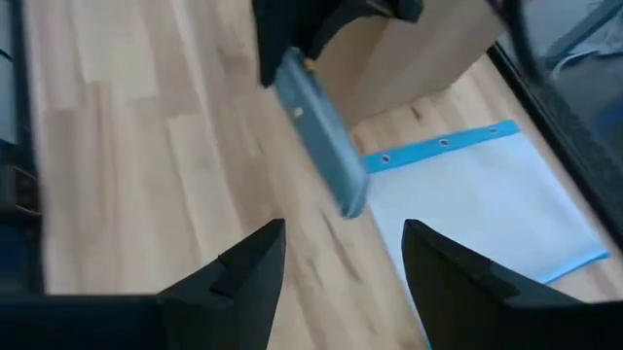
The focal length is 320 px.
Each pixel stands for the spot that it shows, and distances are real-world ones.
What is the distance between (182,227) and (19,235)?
15.3 cm

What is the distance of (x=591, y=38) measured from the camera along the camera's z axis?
2009mm

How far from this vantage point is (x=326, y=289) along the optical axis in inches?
14.12

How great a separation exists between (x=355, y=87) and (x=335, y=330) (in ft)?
0.893

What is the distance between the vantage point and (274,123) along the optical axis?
1.425 ft

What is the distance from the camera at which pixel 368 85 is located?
0.370 m

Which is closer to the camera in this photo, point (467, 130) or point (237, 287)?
point (237, 287)

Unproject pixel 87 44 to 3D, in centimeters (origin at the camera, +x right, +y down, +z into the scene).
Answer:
(-30.6, -18.0, 42.2)

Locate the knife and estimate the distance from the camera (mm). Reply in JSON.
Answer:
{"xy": [321, 127], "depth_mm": 179}

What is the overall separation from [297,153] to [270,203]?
81mm

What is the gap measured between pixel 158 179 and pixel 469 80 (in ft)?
1.749

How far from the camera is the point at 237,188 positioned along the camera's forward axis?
0.385 m

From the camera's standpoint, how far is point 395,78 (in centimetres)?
39.6

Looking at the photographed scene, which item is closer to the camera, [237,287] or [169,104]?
[237,287]

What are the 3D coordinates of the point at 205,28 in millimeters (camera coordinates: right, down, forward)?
(-163, -226, 476)

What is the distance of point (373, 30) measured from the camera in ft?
0.965

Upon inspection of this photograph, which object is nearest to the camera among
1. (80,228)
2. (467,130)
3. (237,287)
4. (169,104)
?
(237,287)

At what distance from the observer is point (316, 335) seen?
1.104ft
